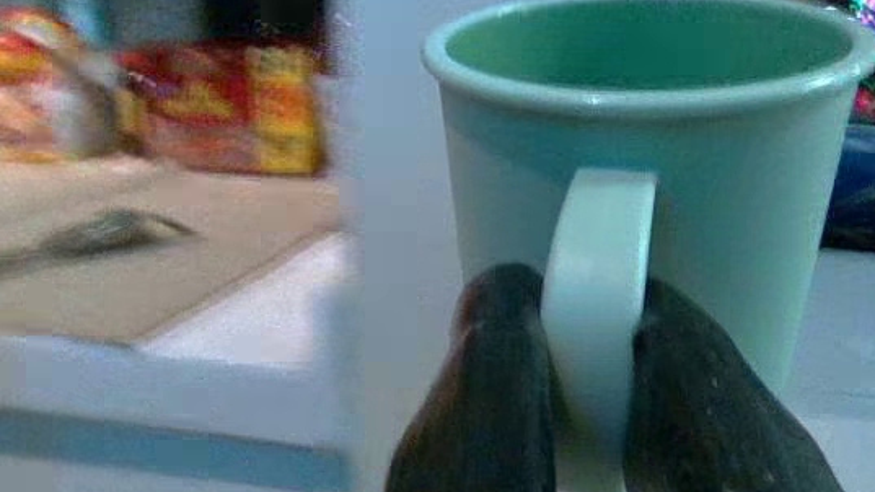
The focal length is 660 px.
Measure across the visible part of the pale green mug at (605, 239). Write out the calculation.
Real size ≈ 6.8 cm
Opposite edges: (464, 266), (826, 199)
Apparent size = √((826 - 464)² + (266 - 199)²) = 368 px
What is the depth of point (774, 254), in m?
0.115
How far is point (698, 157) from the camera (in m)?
0.095
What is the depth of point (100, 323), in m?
0.351
